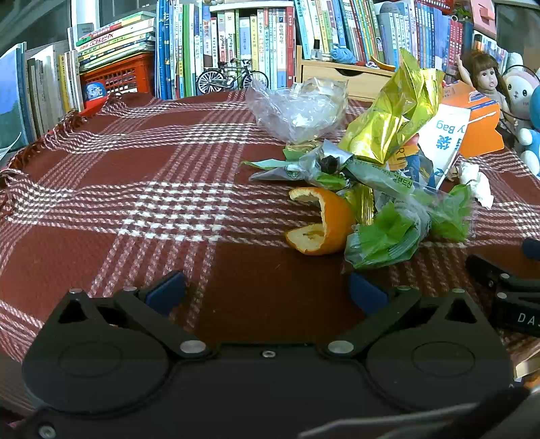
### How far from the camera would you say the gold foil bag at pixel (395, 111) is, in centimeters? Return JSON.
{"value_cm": 17.5}

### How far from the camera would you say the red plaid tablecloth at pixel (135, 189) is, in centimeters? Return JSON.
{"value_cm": 22.3}

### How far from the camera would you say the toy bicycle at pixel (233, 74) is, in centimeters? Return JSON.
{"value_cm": 56.4}

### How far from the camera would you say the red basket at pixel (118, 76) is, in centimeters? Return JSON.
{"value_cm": 49.9}

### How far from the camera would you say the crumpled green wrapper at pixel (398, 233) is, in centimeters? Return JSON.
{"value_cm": 13.2}

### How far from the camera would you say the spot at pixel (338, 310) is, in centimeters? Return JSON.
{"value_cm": 13.3}

